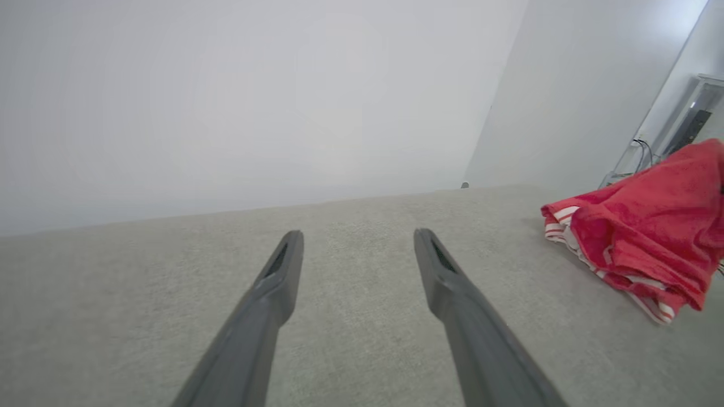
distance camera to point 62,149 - 33 cm
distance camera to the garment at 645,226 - 28 cm
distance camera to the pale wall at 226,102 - 39 cm
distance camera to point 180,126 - 38 cm
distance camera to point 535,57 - 68 cm
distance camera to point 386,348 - 19 cm
